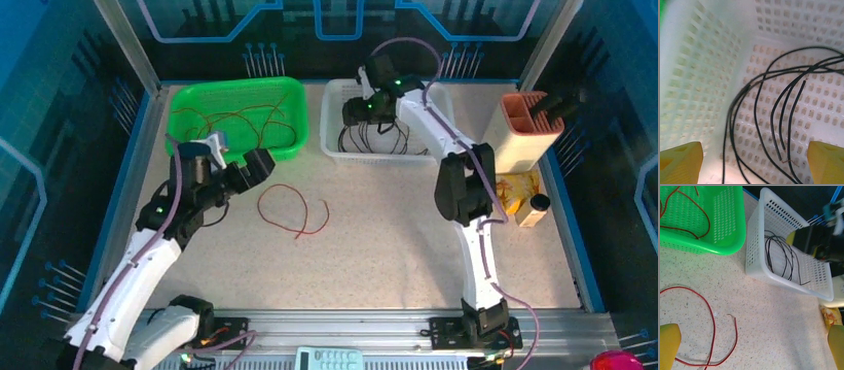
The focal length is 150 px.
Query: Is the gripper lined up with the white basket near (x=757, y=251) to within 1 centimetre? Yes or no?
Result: no
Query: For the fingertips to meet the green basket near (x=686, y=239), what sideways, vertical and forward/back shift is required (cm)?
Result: left by 9.9 centimetres, up by 2.4 centimetres and forward by 14.9 centimetres
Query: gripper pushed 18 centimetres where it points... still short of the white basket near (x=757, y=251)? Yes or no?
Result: yes
